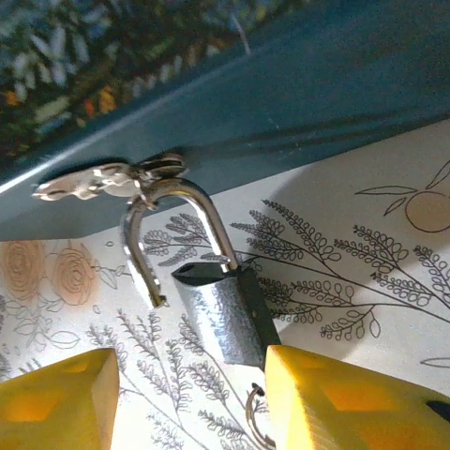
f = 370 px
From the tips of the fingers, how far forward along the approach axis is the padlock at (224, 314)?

1.3 centimetres

